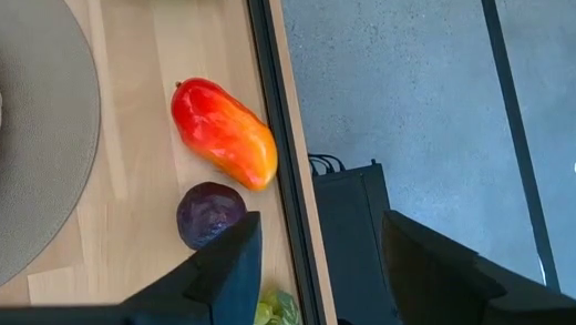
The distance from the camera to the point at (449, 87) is 56.5 inches.
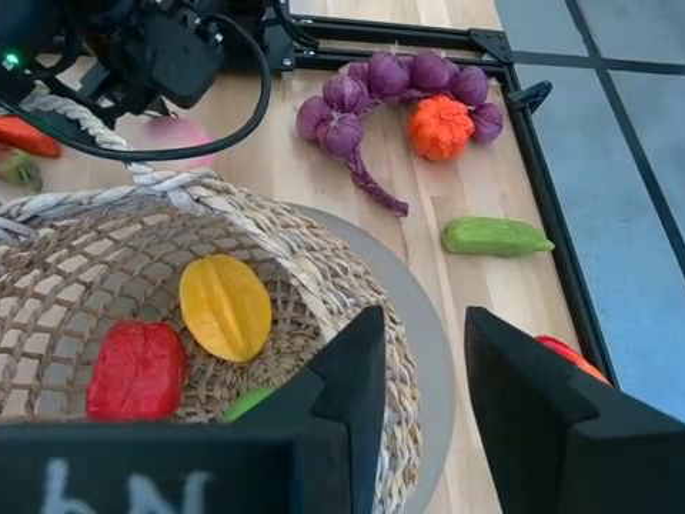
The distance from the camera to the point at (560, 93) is 75.4 inches.
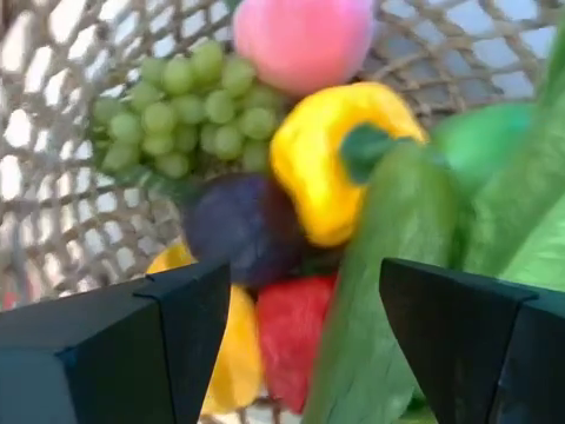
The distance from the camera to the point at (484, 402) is 2.8 inches.
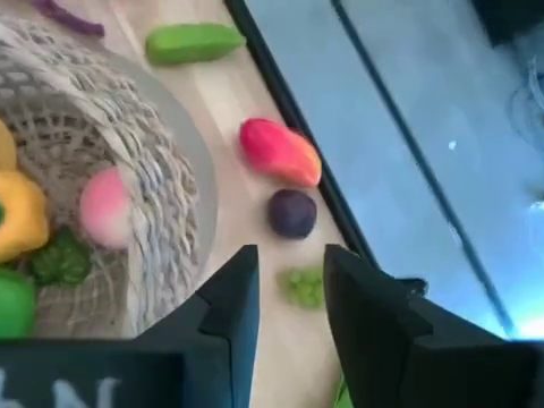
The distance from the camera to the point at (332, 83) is 67.6 inches.
